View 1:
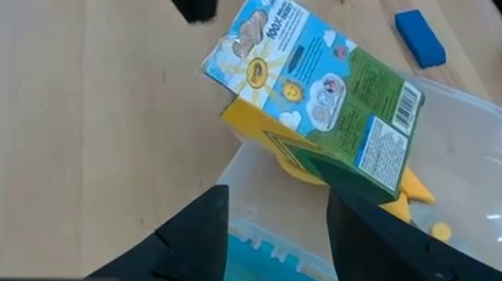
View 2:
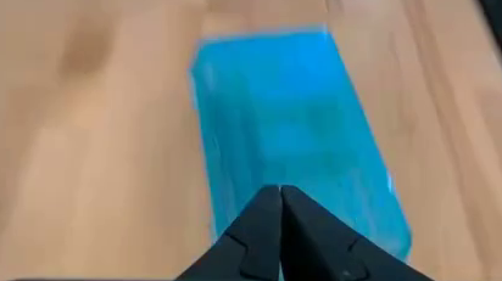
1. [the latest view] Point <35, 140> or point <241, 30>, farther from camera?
point <241, 30>
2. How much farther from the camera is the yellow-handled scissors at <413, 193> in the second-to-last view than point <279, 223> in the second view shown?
15.2cm
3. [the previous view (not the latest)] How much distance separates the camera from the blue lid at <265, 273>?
20.9cm
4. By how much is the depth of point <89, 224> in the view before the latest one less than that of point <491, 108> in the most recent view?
16.3cm
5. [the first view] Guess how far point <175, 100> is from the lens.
27.6cm
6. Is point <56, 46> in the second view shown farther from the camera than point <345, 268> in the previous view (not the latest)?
yes
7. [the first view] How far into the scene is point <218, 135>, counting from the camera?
26.3cm
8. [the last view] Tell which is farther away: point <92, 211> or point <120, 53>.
point <120, 53>
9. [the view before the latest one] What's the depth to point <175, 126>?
26.6cm
